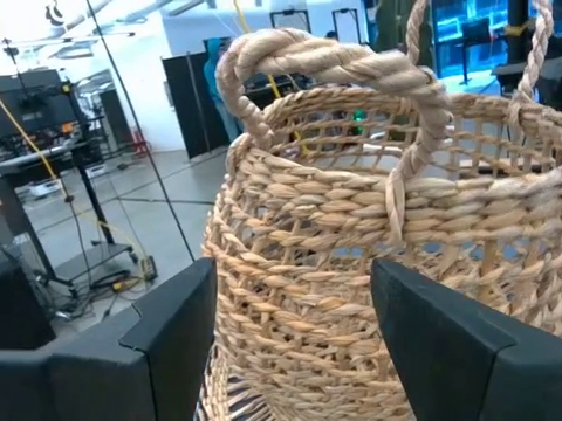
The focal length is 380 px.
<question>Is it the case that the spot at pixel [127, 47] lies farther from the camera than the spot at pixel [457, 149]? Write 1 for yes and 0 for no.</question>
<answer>1</answer>
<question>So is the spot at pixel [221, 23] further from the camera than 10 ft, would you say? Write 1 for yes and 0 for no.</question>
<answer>1</answer>
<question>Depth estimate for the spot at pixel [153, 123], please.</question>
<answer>19 ft</answer>
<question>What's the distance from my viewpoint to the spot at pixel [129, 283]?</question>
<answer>9 ft</answer>
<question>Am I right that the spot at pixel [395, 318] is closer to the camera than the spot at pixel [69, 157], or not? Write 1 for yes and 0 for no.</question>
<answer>1</answer>
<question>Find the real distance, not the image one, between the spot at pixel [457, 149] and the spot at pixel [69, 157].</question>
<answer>9 ft</answer>
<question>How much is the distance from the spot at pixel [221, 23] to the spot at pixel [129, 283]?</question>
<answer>14 ft</answer>
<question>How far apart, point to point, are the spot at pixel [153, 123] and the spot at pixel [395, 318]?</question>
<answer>21 ft</answer>
